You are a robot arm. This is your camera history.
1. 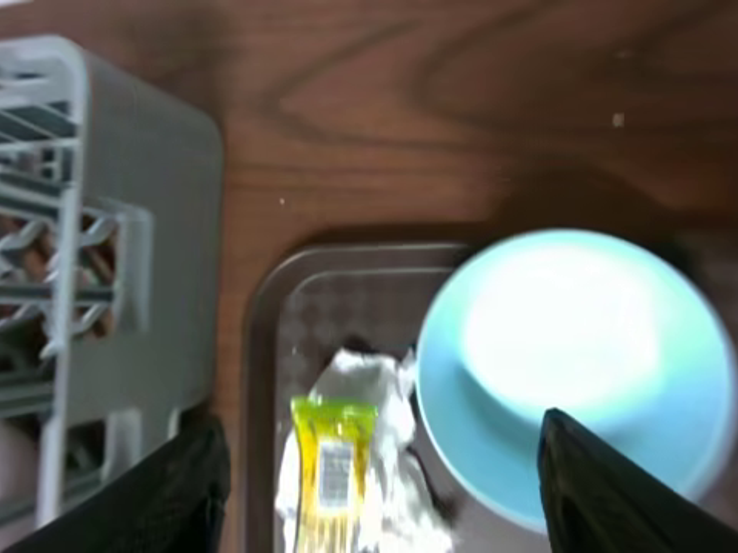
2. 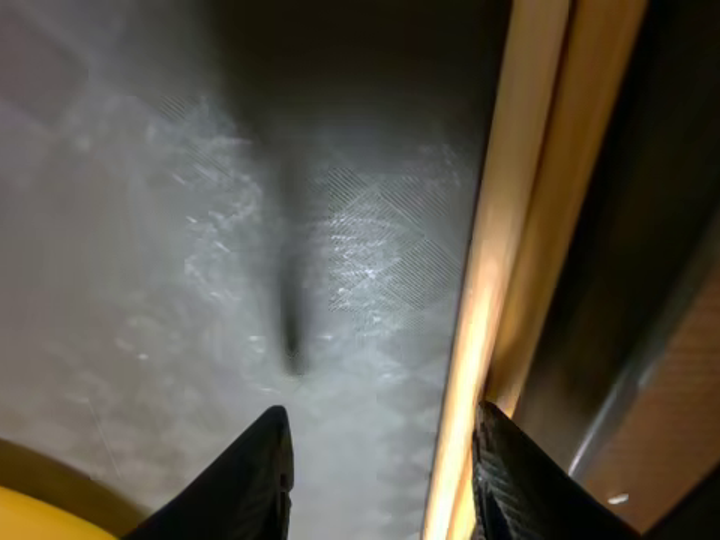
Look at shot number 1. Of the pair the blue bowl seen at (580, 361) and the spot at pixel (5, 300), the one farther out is the spot at pixel (5, 300).
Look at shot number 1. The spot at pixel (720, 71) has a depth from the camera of 9 in.
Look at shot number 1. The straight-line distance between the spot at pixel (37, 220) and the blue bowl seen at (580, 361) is 13 in.
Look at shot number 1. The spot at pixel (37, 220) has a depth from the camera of 13 in.
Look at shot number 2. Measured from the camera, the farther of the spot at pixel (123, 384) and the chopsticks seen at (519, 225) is the spot at pixel (123, 384).
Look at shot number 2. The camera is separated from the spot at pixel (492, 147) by 3 in.
